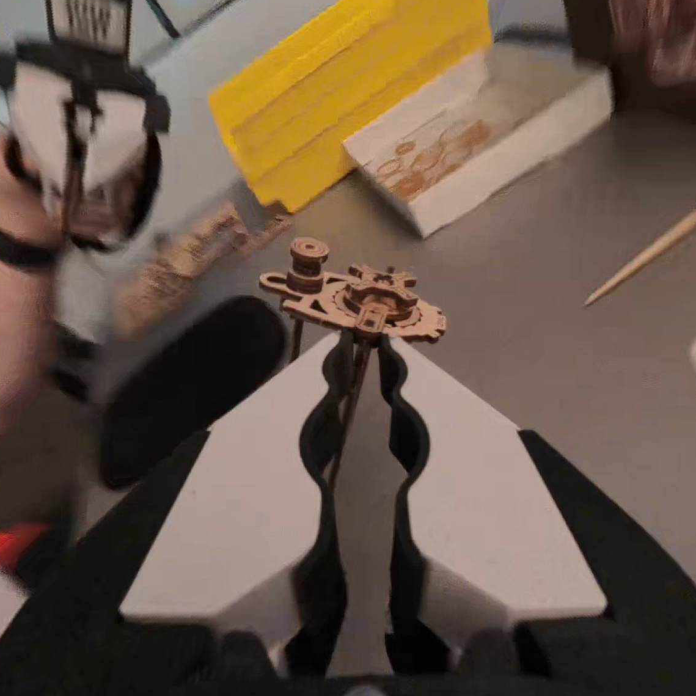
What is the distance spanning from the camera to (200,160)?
9.003 ft

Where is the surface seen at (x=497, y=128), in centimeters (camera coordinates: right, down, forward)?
(13.4, -19.3, 44.1)

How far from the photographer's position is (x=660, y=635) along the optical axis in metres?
0.057

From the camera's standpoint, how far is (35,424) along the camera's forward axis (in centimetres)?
229.0

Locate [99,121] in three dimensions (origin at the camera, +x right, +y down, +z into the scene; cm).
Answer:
(-12.7, -11.6, 26.8)

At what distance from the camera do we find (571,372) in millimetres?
243

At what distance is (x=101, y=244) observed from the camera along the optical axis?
36.6 centimetres

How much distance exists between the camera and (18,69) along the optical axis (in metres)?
0.280

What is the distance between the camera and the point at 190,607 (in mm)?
64

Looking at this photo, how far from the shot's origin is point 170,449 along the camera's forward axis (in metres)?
0.348

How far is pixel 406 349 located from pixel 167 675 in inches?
3.30

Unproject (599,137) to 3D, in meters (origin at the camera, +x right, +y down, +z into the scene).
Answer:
(0.186, -0.153, 0.361)

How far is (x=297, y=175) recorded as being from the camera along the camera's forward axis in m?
0.513
